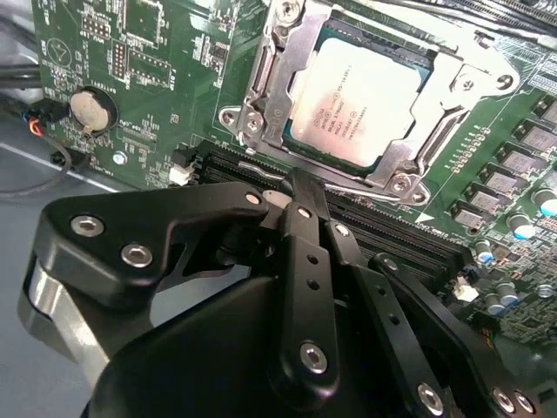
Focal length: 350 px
[INFO] depth to pixel (121, 140) (centimeters): 18.0
[INFO] depth to pixel (539, 275) (centimeters): 16.9
[INFO] depth to pixel (226, 378) (centimeters): 6.1
[INFO] depth to pixel (29, 347) (centimeters): 12.4
